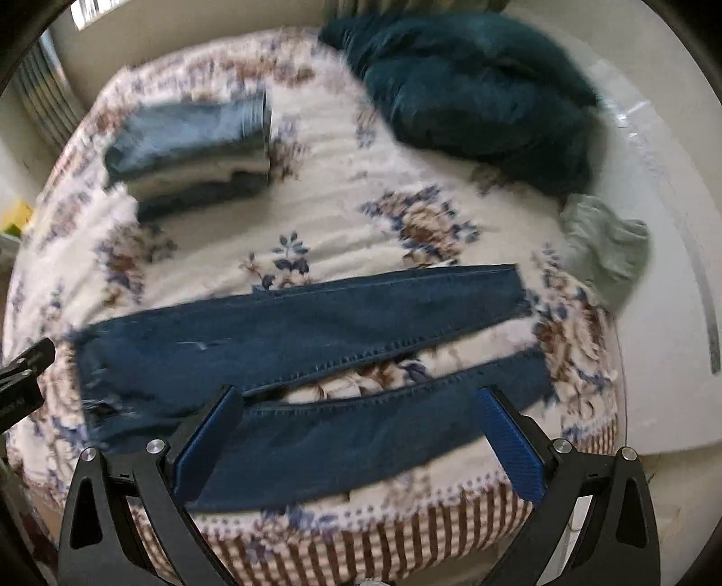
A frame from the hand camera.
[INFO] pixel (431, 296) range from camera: 13.1 inches
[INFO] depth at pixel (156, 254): 11.3 inches
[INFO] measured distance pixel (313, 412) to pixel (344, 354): 2.8 inches
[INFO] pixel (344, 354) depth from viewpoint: 11.5 inches
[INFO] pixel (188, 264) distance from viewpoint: 11.6 inches
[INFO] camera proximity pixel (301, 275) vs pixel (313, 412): Pixel (313, 412)
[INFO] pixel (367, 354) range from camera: 11.7 inches
